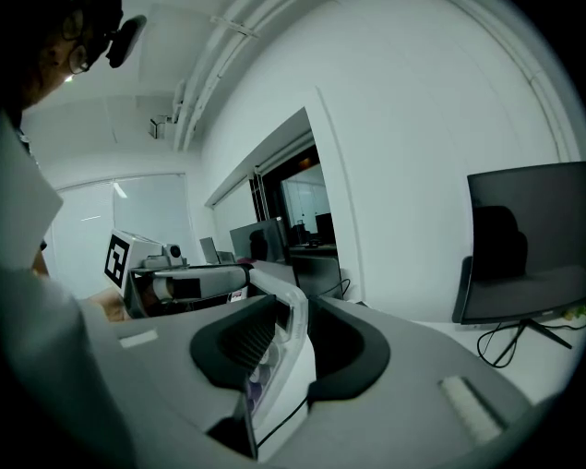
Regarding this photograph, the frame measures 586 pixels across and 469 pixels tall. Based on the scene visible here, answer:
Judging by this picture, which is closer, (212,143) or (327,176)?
(327,176)

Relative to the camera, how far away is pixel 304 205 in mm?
1029

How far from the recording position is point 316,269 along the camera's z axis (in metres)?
0.623

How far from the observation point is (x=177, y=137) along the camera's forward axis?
1.452 metres

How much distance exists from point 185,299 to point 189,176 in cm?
266.7

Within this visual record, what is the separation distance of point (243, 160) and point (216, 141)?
879 mm

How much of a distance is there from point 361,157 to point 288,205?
0.732 metres

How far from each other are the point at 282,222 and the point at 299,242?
0.624 metres

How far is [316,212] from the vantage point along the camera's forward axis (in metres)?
0.971

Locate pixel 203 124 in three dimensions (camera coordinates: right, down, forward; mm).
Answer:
(-1614, -1980, 1836)

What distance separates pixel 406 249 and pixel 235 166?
135.9 cm

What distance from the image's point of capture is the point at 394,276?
1.591 ft

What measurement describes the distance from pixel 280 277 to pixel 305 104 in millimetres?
883

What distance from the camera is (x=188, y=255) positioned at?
1.910m

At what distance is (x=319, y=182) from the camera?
0.899 m

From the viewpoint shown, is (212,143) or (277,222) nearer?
(277,222)

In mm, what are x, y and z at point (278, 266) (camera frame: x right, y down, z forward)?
(-65, 142, 608)

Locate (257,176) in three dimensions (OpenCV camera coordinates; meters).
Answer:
(-0.324, -0.533, 1.208)

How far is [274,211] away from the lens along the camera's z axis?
1.264m

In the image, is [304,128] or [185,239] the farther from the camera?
[185,239]

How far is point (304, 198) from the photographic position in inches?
39.94

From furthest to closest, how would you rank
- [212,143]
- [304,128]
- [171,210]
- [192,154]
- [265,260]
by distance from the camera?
[192,154]
[171,210]
[212,143]
[304,128]
[265,260]

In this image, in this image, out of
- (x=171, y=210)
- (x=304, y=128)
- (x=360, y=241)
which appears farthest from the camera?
(x=171, y=210)
